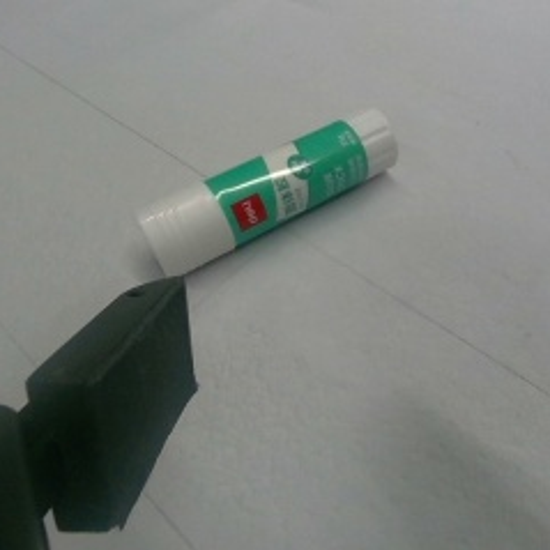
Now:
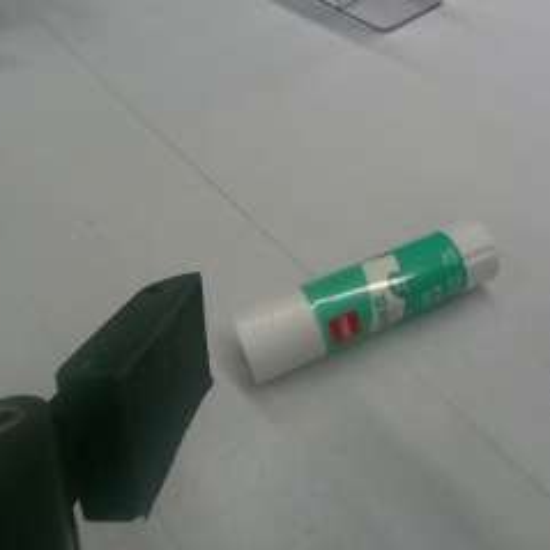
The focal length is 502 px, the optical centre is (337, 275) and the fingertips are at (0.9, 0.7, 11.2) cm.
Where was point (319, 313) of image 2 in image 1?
[223, 202]
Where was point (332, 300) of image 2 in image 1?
[236, 189]
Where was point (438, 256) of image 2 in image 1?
[336, 139]
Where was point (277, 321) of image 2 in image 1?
[182, 212]
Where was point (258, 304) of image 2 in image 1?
[161, 200]
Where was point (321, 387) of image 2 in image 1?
[234, 279]
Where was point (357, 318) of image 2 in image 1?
[261, 202]
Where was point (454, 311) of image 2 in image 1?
[360, 198]
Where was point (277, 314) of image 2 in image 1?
[181, 206]
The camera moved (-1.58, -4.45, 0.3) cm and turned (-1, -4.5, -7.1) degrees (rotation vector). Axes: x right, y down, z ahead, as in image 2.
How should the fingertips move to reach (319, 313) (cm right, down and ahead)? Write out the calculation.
In image 1: (223, 202)
Lens distortion: small
Corrected for the turn = (223, 202) rotated by (1, 4.5, 7.1) degrees = (274, 183)
Disparity in y = 183 − 313 = -130 px
Pixels from centre = 183 − 275 = -92 px
Depth = (focal length × move down − pixels from centre × move ahead) / disparity = (502 × (-4.45) − (-92) × 0.3) / (-130) = (-2233.9 − (-27.6)) / (-130) = -2206.3 / (-130) = 17.0 cm
Right of the camera = (x − centre x) × depth / focal length = (319 − 337) × 17.0 / 502 = -0.6 cm
Down from the camera = (y − centre y) × depth / focal length = (313 − 275) × 17.0 / 502 = 1.3 cm
From the fingertips = (right, down, depth) − fingertips = (-0.6, 1.3, 17.0) − (0.9, 0.7, 11.2) = (-1.5, 0.6, 5.8) cm
Between the fingers? no
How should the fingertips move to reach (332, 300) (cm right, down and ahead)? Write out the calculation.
In image 1: (236, 189)
Lens distortion: small
Corrected for the turn = (236, 189) rotated by (1, 4.5, 7.1) degrees = (288, 172)
Disparity in y = 172 − 300 = -128 px
Pixels from centre = 172 − 275 = -103 px
Depth = (focal length × move down − pixels from centre × move ahead) / disparity = (502 × (-4.45) − (-103) × 0.3) / (-128) = (-2233.9 − (-30.9)) / (-128) = -2203 / (-128) = 17.2 cm
Right of the camera = (x − centre x) × depth / focal length = (332 − 337) × 17.2 / 502 = -0.2 cm
Down from the camera = (y − centre y) × depth / focal length = (300 − 275) × 17.2 / 502 = 0.9 cm
From the fingertips = (right, down, depth) − fingertips = (-0.2, 0.9, 17.2) − (0.9, 0.7, 11.2) = (-1.1, 0.2, 6.0) cm
Between the fingers? no
